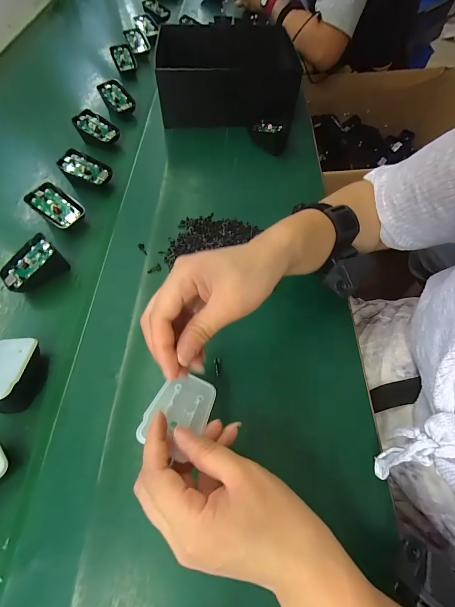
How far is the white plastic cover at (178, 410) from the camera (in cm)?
22.9
